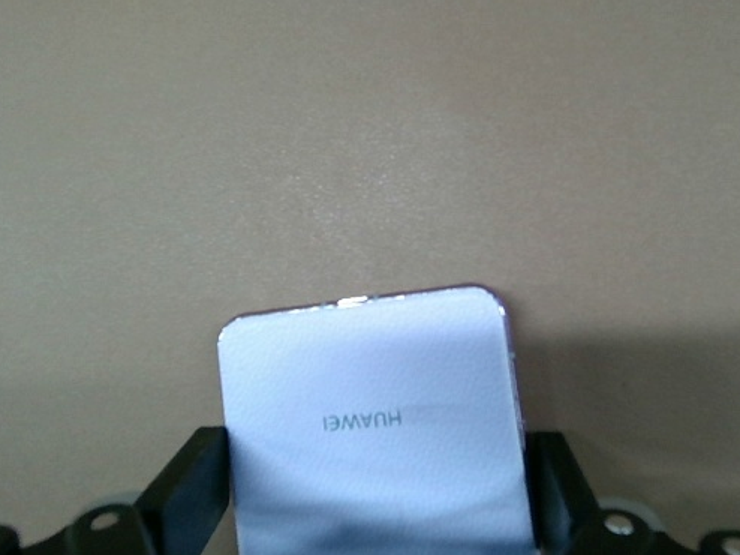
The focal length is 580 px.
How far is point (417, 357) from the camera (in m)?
0.141
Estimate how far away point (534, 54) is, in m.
0.160
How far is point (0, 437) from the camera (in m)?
0.169
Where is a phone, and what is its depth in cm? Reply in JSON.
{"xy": [372, 413], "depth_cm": 14.1}
